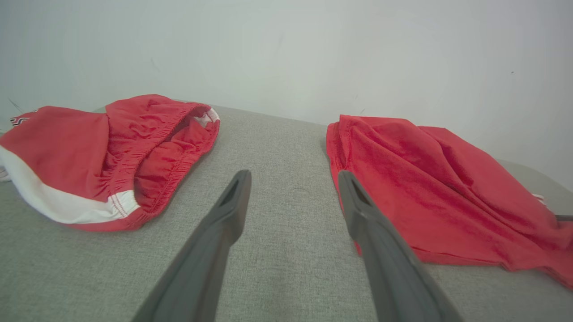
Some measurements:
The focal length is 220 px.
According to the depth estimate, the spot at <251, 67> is five hundred seventy-four millimetres from the camera.
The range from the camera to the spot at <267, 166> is two hundred eighty-five millimetres.
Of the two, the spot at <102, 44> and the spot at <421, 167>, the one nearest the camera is the spot at <421, 167>.
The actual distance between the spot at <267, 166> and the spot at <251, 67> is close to three hundred ninety-nine millimetres.
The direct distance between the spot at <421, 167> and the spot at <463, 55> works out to four hundred ninety-five millimetres.
